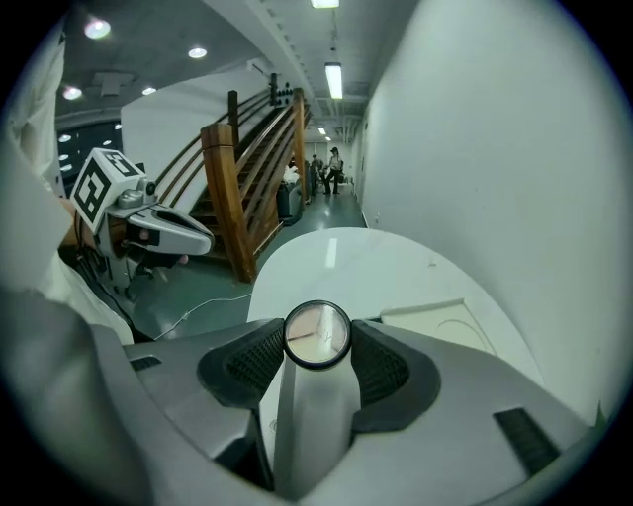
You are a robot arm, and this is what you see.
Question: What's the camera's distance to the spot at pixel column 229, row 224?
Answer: About 1.083 m

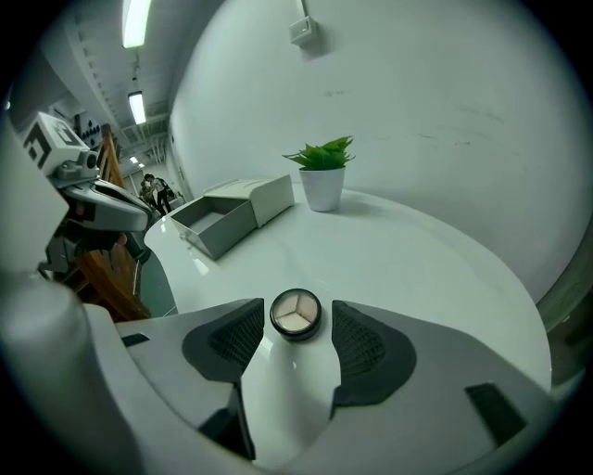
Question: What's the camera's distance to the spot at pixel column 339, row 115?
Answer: About 0.336 m

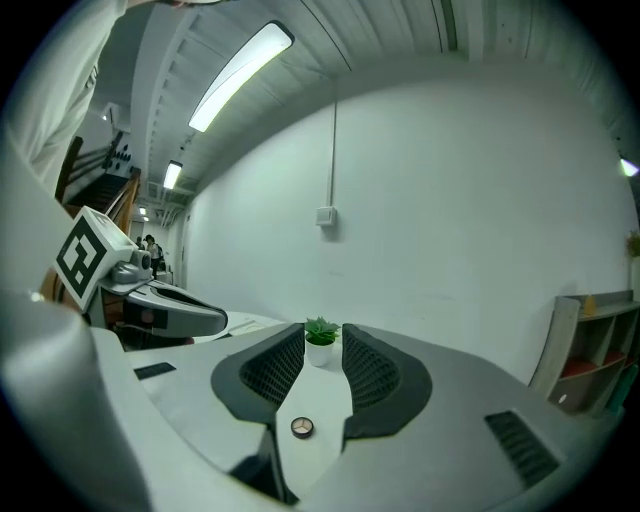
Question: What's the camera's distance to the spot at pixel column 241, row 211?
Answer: About 1.199 m

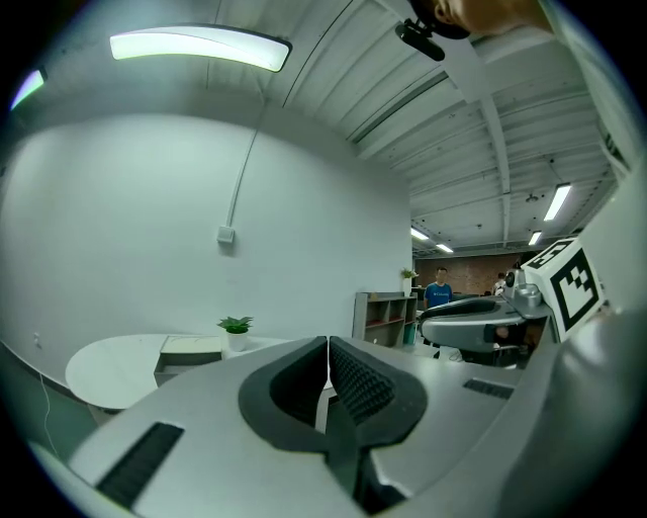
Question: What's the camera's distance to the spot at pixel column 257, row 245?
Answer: About 0.877 m

